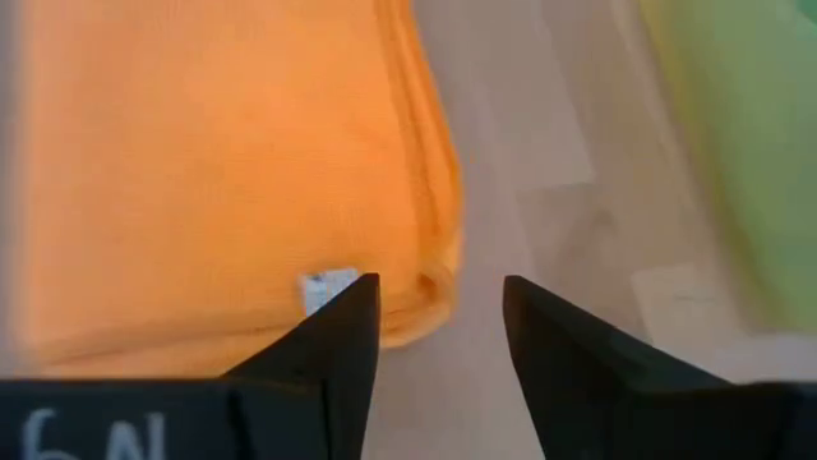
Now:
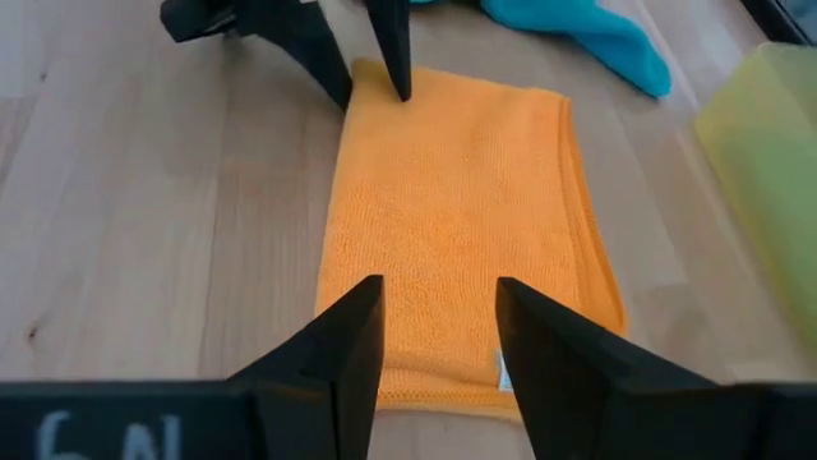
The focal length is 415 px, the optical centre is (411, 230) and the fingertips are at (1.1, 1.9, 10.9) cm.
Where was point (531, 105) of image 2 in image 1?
out of view
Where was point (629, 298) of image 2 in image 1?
[510, 198]
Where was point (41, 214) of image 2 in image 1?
out of view
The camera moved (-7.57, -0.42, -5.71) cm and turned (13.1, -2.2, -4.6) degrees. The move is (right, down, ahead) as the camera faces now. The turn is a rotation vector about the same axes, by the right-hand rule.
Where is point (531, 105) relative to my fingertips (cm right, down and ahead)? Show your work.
In image 1: out of view, so can't triangulate
Estimated depth ≈ 28.6 cm
Right of the camera = (x − centre x) × depth / focal length = (531 − 411) × 28.6 / 415 = 8.3 cm
Down from the camera = (y − centre y) × depth / focal length = (105 − 230) × 28.6 / 415 = -8.6 cm
Offset = (right, down, depth) − fingertips = (8.3, -8.6, 28.6) − (1.1, 1.9, 10.9) = (7.2, -10.5, 17.7) cm
Between the fingers? no
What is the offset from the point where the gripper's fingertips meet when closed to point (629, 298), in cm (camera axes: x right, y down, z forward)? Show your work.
In image 1: (510, 198)
Lens distortion: small
Without the rotation = (510, 198) rotated by (-13.1, 2.2, 4.6) degrees = (527, 302)
Parallax in x = 527 − 629 = -102 px
Pixels from centre = 527 − 411 = 116 px
Depth = (focal length × move right − pixels from centre × move ahead) / parallax = (415 × (-7.57) − 116 × (-5.71)) / (-102) = (-3141.55 − (-662.36)) / (-102) = -2479.19 / (-102) = 24.3 cm
Right of the camera = (x − centre x) × depth / focal length = (629 − 411) × 24.3 / 415 = 12.8 cm
Down from the camera = (y − centre y) × depth / focal length = (298 − 230) × 24.3 / 415 = 4.0 cm
Offset = (right, down, depth) − fingertips = (12.8, 4.0, 24.3) − (1.1, 1.9, 10.9) = (11.7, 2.1, 13.4) cm
Between the fingers? no
